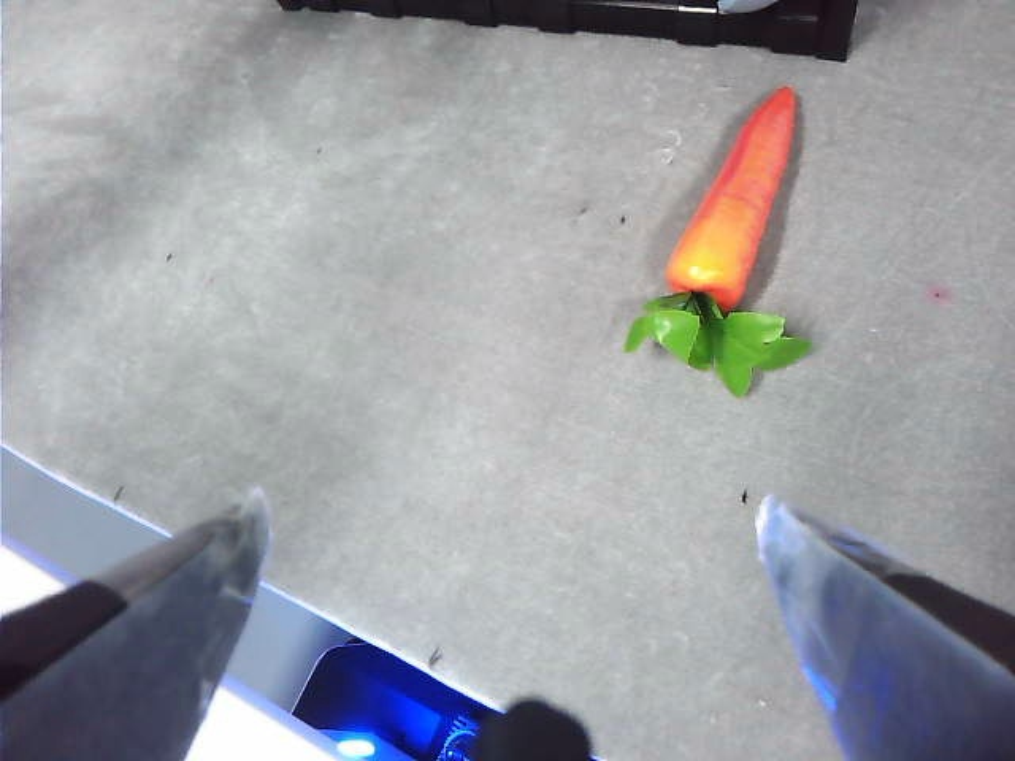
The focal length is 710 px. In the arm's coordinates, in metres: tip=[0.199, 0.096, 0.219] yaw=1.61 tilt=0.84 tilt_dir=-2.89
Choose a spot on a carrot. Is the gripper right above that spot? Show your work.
Carrot: at (714, 257)
Where the gripper would land: (621, 634)
Error right in the image ≈ 0.056 m
Error up in the image ≈ 0.162 m
Image right, in the arm's axes = (cos(yaw), sin(yaw)) = (cos(1.61), sin(1.61)) = (-0.039, 0.999)
Image up, in the arm's axes = (-sin(yaw), cos(yaw)) = (-0.999, -0.039)
Move = error right × image right + error up × image up = 0.056 × (-0.039, 0.999) + 0.162 × (-0.999, -0.039) = (-0.164, 0.050) m
Goal = tip + move = (0.199, 0.096) + (-0.164, 0.050) = (0.035, 0.146) m
Distance to move = √((-0.164)² + 0.050²) = 0.171 m
Lined up (within 0.02 m)? 0.171 ≥ 0.02, so no
